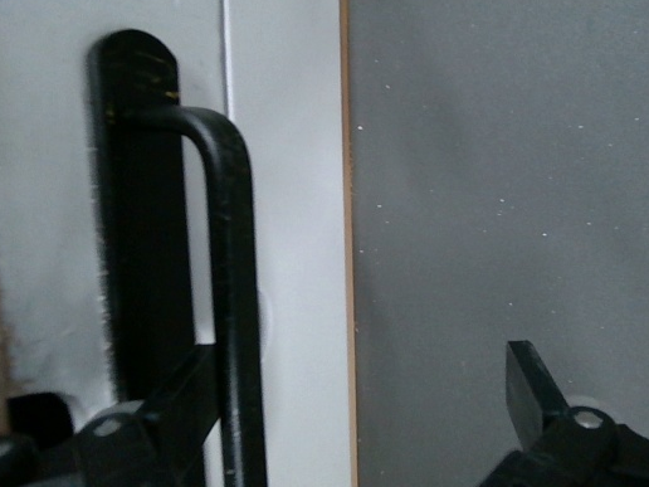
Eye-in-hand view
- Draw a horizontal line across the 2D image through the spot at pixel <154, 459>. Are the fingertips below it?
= no
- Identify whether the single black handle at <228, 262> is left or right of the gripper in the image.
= left
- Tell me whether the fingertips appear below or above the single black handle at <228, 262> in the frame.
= below
